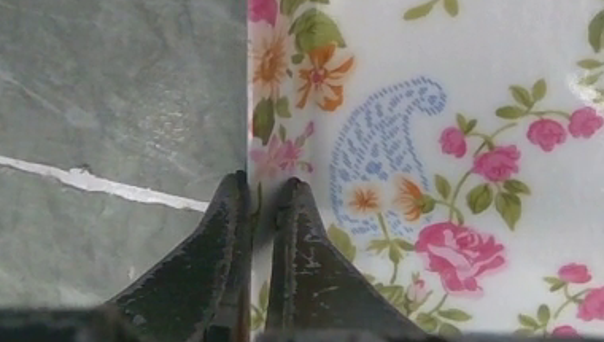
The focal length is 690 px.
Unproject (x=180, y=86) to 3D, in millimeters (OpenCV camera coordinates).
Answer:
(-26, -19, 149)

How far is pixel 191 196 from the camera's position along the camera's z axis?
6.41 inches

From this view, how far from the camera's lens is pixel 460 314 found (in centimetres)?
16.5

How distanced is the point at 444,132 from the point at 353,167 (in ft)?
0.069

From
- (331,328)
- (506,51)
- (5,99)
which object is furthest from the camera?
(5,99)

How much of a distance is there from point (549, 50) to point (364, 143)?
0.138 feet

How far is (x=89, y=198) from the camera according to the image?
16.7 centimetres

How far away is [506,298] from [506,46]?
6.1 centimetres

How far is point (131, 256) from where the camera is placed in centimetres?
17.5

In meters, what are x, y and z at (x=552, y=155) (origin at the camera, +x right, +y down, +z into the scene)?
(0.053, -0.003, 0.144)

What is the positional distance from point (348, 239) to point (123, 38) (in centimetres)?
6.7

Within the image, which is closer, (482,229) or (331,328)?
(331,328)

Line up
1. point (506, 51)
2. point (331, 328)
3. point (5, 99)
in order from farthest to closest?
point (5, 99)
point (506, 51)
point (331, 328)

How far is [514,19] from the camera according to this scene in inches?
5.19

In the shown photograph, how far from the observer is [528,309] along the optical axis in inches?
6.41

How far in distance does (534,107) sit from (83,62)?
0.097 m

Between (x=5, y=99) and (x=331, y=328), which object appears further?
(x=5, y=99)

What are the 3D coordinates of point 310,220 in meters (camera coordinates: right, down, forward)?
(0.001, 0.008, 0.116)

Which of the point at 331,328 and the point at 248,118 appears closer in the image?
the point at 331,328

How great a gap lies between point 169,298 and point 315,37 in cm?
7.1

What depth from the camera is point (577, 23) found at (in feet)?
0.429

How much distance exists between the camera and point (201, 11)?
0.459ft

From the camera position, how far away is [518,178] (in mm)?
148
